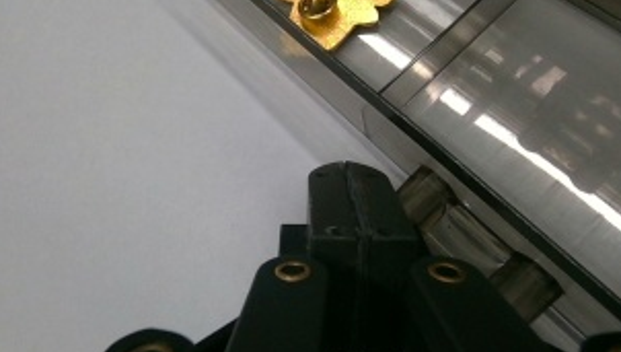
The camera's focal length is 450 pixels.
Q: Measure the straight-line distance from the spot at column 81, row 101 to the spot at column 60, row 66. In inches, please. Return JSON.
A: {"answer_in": 0.7}
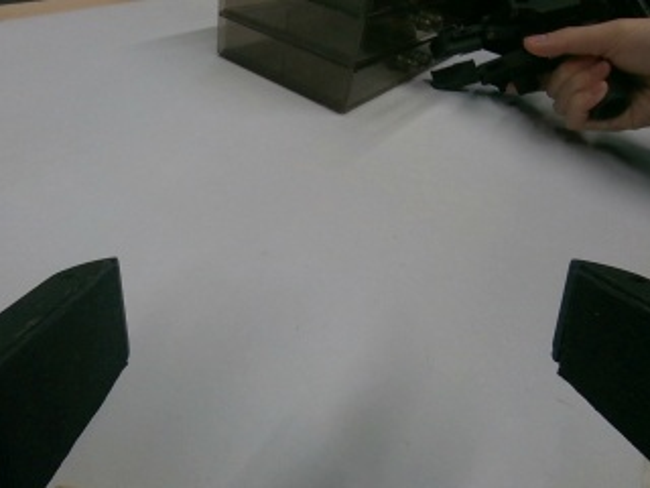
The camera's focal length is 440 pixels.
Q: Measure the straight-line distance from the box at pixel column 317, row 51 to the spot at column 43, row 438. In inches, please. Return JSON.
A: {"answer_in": 12.3}
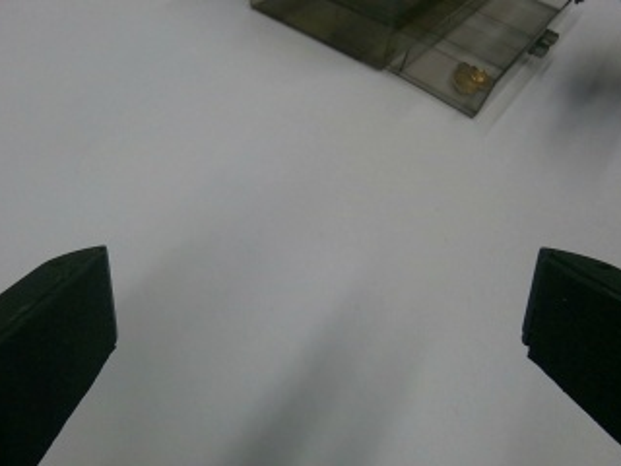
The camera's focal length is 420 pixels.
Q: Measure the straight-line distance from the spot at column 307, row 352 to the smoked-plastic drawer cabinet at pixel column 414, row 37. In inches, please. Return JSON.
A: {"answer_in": 10.6}
